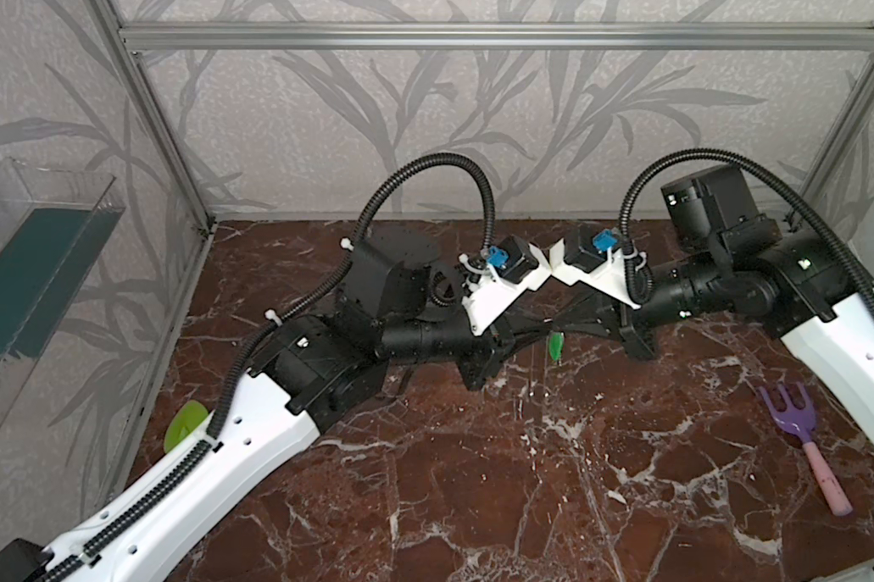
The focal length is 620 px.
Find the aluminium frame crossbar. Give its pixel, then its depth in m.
(139, 36), 0.950 m
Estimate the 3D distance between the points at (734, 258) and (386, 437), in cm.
61.0
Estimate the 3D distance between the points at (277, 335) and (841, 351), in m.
0.42
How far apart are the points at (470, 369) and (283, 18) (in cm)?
67.2
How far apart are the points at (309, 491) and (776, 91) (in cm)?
99.8
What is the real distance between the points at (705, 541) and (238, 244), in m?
0.95
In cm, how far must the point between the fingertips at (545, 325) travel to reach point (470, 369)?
10.5
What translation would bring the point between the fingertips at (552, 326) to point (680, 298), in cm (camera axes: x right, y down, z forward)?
10.5, -3.3, -9.0
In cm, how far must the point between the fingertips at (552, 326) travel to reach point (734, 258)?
20.3
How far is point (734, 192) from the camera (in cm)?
52.7
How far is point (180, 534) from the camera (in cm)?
42.5
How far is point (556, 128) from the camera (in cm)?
112.9
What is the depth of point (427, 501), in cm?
88.8
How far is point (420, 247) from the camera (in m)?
0.52
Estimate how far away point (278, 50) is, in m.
1.00
